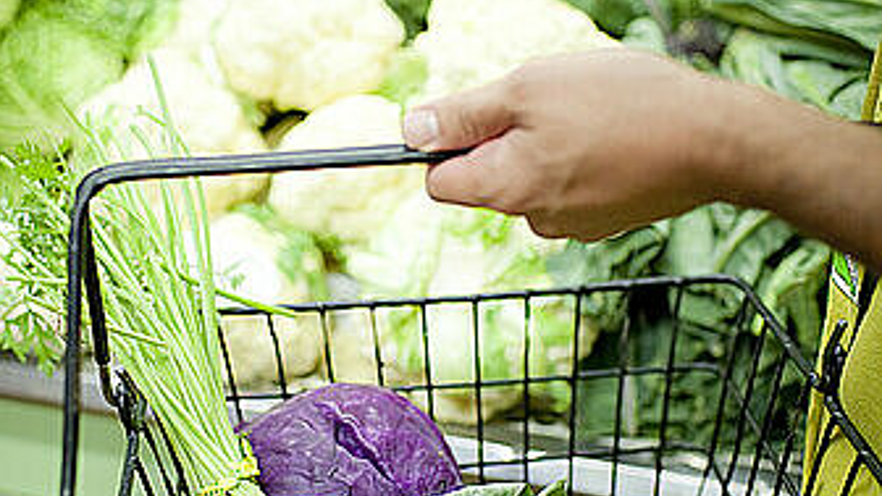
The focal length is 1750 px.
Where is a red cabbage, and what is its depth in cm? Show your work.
Location: (353, 450)
Edges: (250, 439), (458, 465)
Size in the image = √((458 − 250)² + (465 − 439)²) = 210 px
True size ≈ 11.1 cm
Depth = focal length × true size / size in the image = 1750 × 11.1 / 210 = 92.5 cm
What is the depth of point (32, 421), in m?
1.37
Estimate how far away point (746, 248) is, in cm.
131.6
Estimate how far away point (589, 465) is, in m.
1.20
